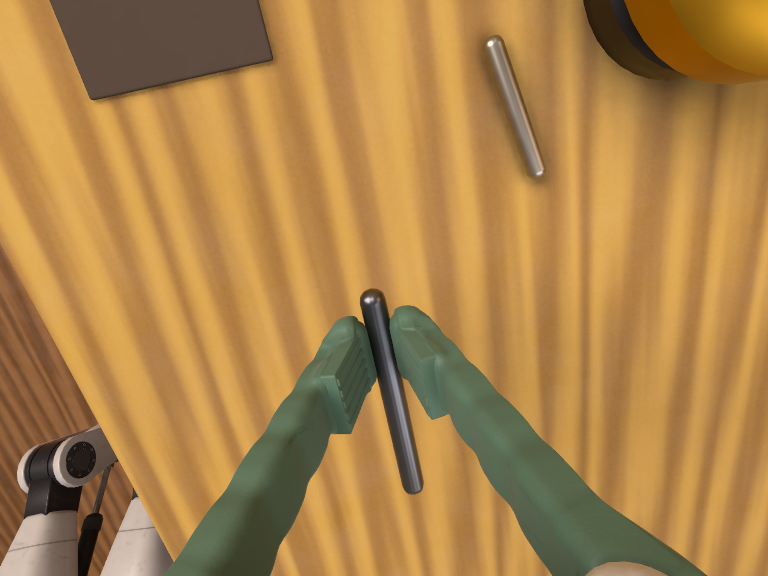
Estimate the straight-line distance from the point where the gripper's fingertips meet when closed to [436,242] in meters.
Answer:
0.113

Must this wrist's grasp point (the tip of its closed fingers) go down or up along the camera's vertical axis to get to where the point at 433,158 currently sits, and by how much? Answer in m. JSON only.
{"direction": "up", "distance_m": 0.105}

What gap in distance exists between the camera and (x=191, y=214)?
0.843 feet

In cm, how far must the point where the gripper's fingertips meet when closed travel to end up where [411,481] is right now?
7.2

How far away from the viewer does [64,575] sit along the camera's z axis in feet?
2.230

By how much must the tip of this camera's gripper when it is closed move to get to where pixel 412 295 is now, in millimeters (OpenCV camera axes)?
(21, -19, 104)

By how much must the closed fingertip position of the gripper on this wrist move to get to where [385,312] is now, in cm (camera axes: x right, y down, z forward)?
(0.1, -1.4, -1.1)

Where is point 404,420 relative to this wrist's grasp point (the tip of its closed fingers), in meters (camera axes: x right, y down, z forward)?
(0.010, 0.035, 0.005)

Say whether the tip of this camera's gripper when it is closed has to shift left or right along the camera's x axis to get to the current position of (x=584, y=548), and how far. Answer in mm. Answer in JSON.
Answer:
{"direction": "right", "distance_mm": 35}

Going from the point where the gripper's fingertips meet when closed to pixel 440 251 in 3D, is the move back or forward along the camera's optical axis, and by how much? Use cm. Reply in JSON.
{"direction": "forward", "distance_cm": 9.4}

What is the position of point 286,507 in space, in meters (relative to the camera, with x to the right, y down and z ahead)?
(-0.026, 0.058, 0.105)

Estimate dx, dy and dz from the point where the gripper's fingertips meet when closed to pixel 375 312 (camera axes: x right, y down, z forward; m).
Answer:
(-0.003, -0.015, -0.013)

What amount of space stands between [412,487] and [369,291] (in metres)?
0.102

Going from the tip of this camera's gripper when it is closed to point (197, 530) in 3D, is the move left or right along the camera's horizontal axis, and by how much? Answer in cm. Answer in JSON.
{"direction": "left", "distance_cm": 4.0}

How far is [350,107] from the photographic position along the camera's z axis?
23.7 centimetres

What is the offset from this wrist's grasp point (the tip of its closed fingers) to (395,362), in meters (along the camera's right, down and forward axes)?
(0.006, 0.008, -0.003)

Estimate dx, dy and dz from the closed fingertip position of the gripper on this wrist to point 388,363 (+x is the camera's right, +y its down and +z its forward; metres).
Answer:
(0.002, 0.008, -0.005)

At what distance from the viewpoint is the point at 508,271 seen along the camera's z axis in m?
0.275
